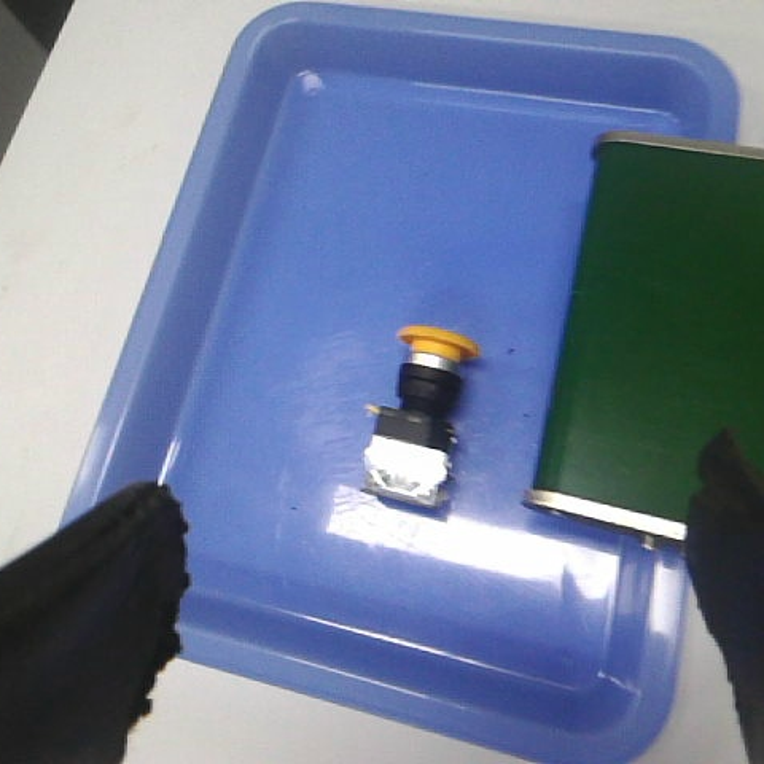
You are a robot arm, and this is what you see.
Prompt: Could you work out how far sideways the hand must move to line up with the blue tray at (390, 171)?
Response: 1.9 cm to the left

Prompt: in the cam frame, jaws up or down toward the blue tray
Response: up

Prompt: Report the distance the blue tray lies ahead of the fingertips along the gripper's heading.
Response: 32.7 cm

